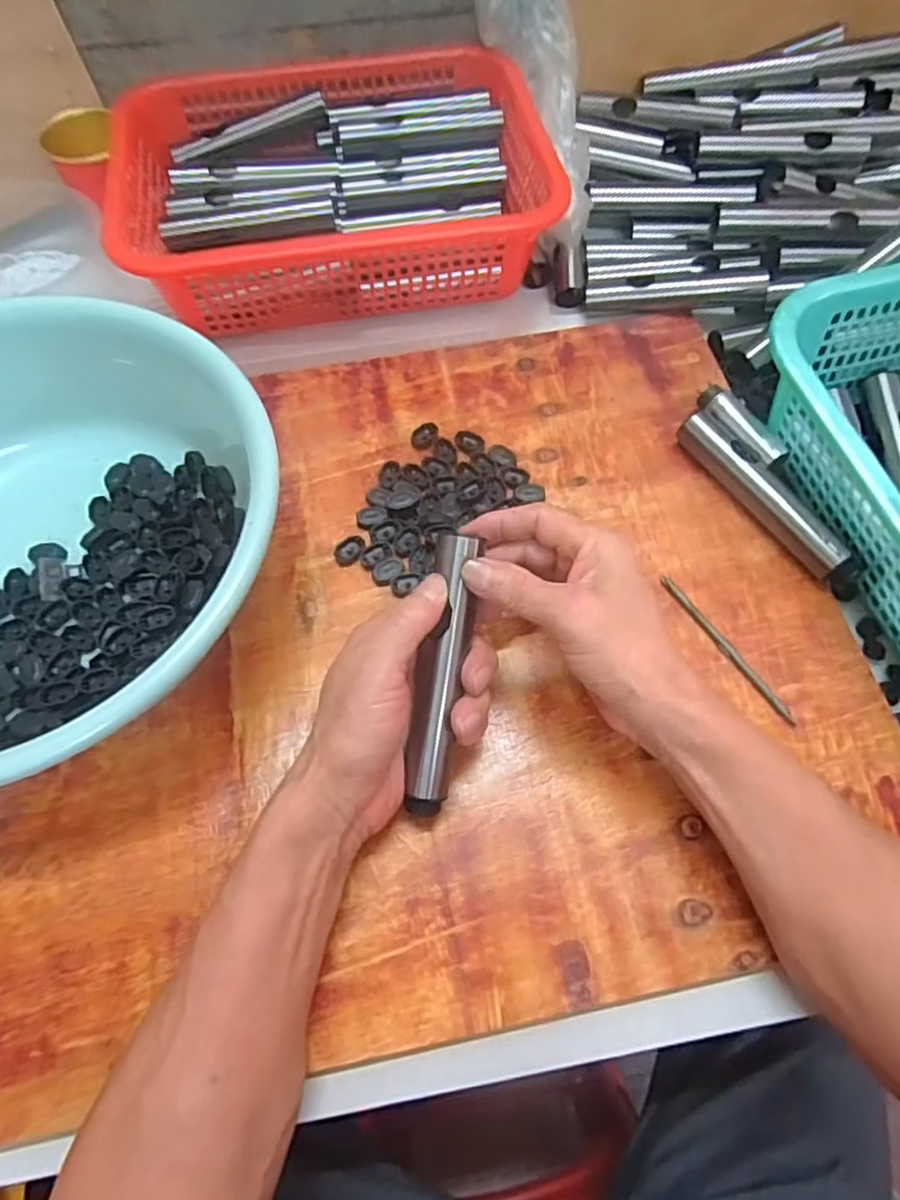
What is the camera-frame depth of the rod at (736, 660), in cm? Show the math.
Edges: (660, 577), (796, 725)
Real size across the line of sight: about 12.6 cm
Size in the image = sqrt((796 - 660)^2 + (725 - 577)^2) = 201 px
Focal length: about 670 px
Depth = focal length * real size / size in the image = 670 * 12.6 / 201 = 42.0 cm
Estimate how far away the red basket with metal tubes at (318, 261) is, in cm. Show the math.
Edges: (102, 231), (568, 176)
Real size across the line of sight: about 38.8 cm
Size in the image = sqrt((568 - 102)^2 + (231 - 176)^2) = 469 px
Depth = focal length * real size / size in the image = 670 * 38.8 / 469 = 55.4 cm
